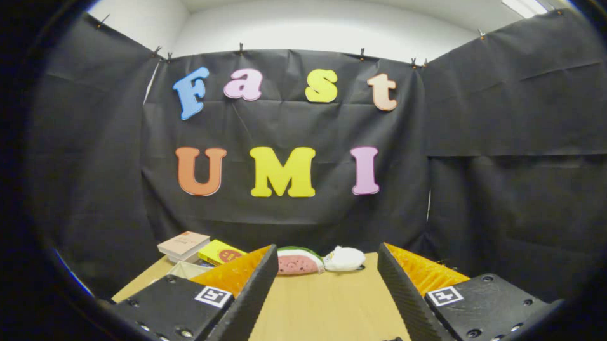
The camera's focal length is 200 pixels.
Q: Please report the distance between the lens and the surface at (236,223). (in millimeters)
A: roughly 997 millimeters
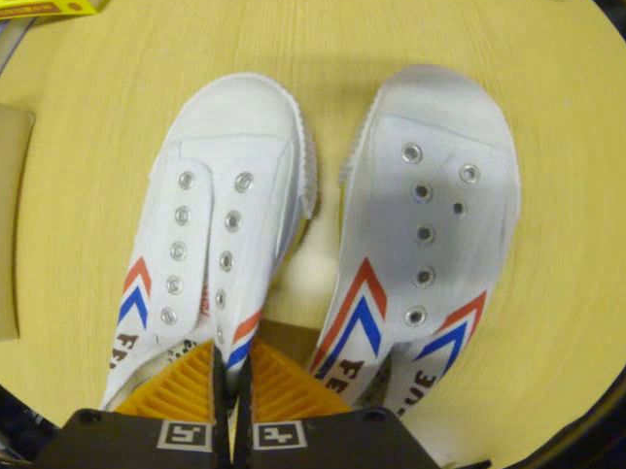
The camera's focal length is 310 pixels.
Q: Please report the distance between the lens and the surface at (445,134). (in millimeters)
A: roughly 125 millimeters
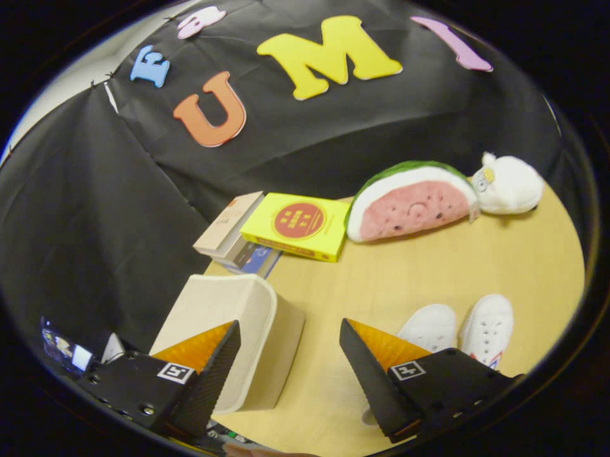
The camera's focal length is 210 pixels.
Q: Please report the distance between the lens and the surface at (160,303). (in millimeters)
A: roughly 739 millimeters
